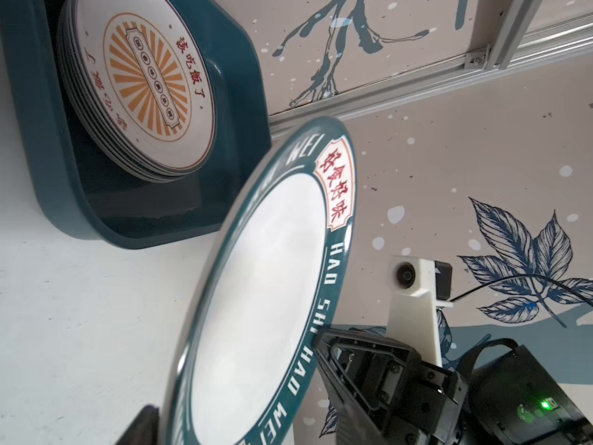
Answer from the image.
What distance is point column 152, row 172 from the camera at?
Roughly 289 mm.
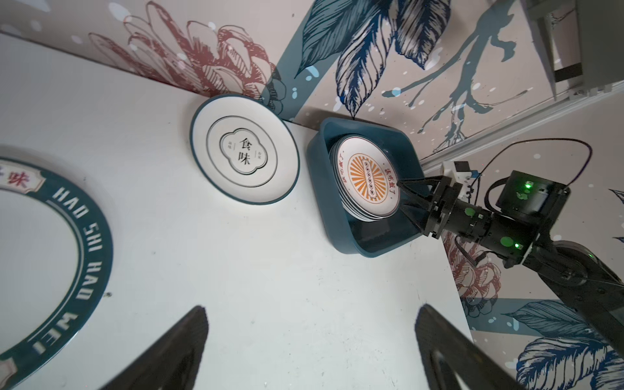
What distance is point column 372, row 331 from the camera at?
Roughly 404 mm.
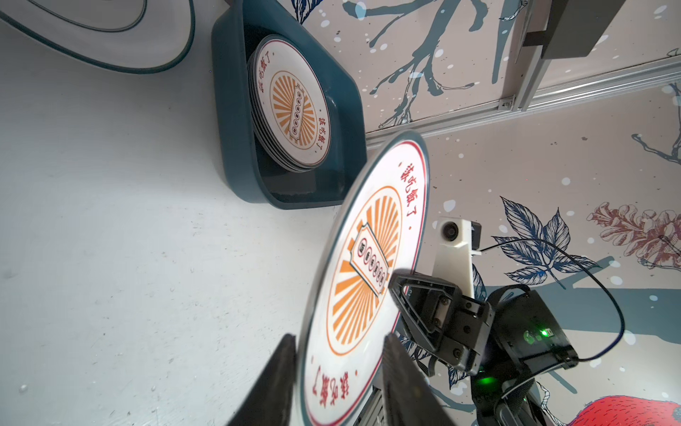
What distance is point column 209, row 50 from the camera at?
Roughly 294 mm.
